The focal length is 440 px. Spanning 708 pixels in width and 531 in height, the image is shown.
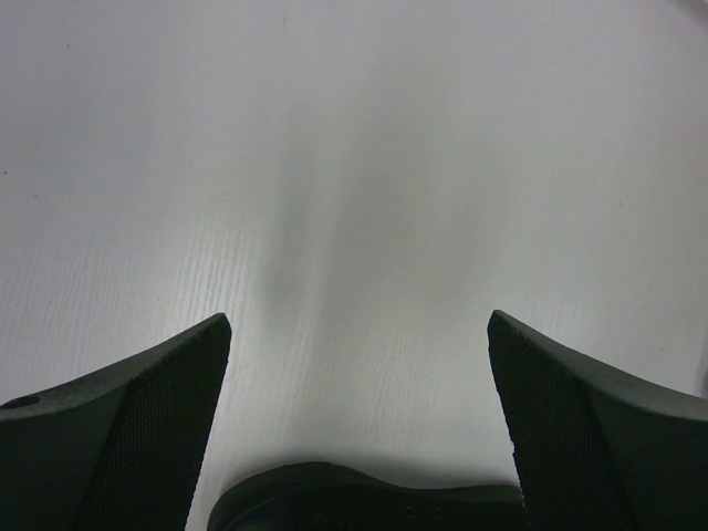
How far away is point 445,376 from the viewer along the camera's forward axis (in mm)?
331

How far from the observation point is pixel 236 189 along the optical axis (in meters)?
0.301

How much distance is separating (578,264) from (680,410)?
311 millimetres

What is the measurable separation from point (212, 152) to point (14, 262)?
146mm

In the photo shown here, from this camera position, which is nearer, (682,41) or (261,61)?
(261,61)

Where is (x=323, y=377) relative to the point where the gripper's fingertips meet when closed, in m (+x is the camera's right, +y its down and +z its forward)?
(-0.025, 0.062, 0.165)

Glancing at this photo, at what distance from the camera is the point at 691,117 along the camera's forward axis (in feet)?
1.194

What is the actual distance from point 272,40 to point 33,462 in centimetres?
30.7

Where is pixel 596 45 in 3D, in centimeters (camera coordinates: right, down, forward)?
(19.1, -17.9, 34.7)

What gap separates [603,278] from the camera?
1.157ft

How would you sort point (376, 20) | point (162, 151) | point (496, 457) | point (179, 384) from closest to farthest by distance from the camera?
1. point (179, 384)
2. point (162, 151)
3. point (376, 20)
4. point (496, 457)

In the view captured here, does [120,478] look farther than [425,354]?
No

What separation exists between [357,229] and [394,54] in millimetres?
132

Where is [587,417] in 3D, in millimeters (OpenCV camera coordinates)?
(44, 29, 82)

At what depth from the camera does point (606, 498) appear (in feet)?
0.249

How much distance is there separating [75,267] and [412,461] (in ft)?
0.902

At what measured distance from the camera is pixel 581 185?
347 millimetres

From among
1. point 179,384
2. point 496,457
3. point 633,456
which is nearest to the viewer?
point 633,456

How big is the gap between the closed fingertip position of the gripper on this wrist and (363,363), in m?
0.178

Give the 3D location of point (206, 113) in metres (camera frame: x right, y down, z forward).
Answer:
(-0.106, -0.106, 0.296)

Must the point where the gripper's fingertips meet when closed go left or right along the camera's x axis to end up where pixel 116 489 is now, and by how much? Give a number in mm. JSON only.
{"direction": "left", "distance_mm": 44}

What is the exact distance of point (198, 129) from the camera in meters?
0.296

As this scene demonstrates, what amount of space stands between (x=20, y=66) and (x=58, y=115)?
0.120 ft

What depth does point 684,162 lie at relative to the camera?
364mm

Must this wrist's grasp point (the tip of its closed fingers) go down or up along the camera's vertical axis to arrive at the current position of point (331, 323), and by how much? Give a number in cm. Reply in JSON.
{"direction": "down", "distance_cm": 2.2}

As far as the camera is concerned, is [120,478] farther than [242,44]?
No

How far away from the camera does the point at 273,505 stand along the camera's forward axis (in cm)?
27.7
